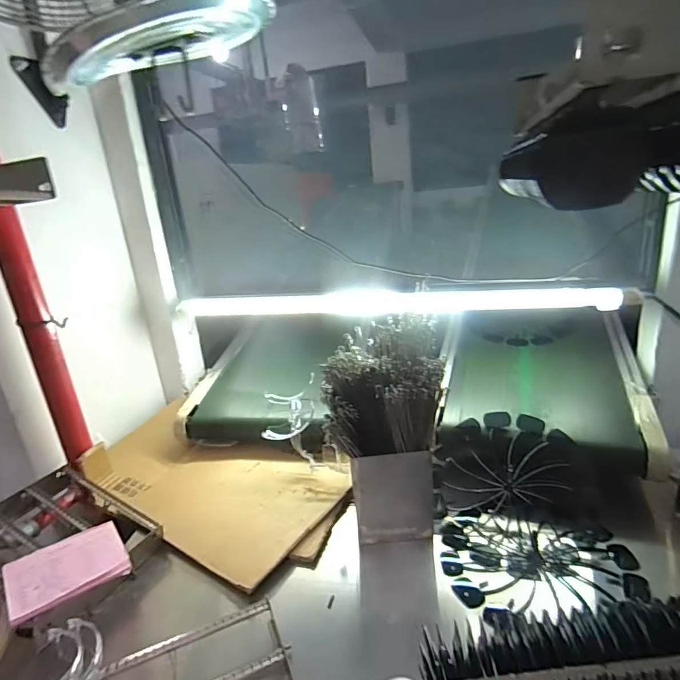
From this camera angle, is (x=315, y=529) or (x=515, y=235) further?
(x=515, y=235)

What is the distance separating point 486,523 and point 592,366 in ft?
1.633

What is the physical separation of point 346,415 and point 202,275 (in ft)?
2.722

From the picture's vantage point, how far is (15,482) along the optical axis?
101.7 centimetres

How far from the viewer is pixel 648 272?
1016mm

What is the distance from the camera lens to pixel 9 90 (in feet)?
3.053

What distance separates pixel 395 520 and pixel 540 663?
31.3 centimetres

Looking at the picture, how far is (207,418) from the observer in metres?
1.183

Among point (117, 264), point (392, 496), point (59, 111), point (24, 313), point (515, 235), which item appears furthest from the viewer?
point (515, 235)

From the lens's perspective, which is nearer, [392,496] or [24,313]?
[392,496]

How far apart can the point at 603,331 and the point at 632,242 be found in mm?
274

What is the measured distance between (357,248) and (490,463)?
5.333 ft

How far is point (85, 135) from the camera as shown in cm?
111.3

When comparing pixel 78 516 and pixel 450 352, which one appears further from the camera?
pixel 450 352

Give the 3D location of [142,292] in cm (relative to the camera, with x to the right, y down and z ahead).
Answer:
(-59.4, -14.4, 132.0)

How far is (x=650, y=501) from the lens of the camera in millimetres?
927

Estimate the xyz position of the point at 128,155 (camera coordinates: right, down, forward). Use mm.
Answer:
(-567, -497, 1178)

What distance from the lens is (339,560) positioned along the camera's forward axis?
3.347ft

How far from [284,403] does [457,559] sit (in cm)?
56.8

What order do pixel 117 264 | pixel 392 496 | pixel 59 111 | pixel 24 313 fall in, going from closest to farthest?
1. pixel 392 496
2. pixel 24 313
3. pixel 59 111
4. pixel 117 264

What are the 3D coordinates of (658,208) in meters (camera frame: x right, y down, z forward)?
(0.695, -0.287, 0.959)

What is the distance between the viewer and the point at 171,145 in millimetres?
1217

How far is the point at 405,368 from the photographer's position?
76.1 centimetres
